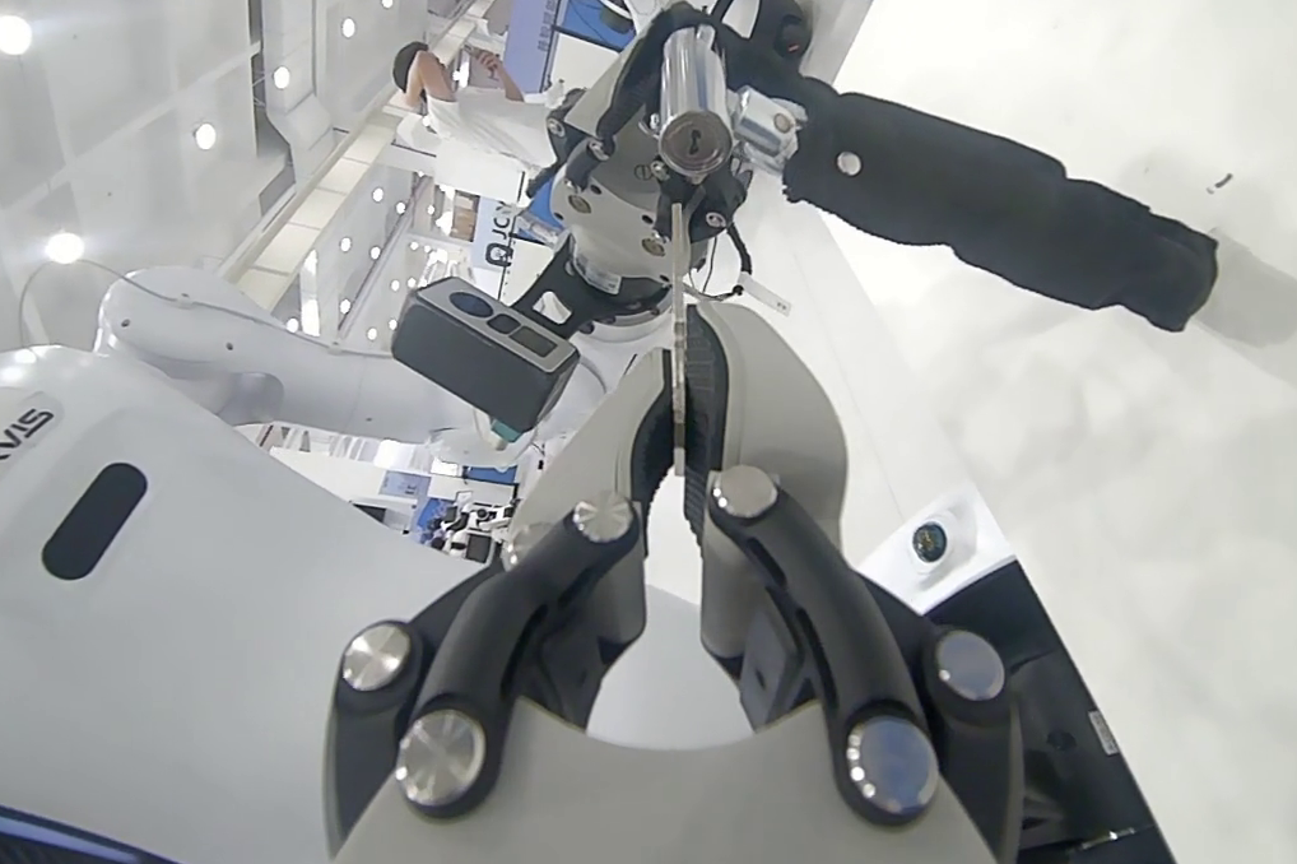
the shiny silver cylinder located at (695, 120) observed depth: 6.5 inches
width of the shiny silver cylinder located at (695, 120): 0.7 inches
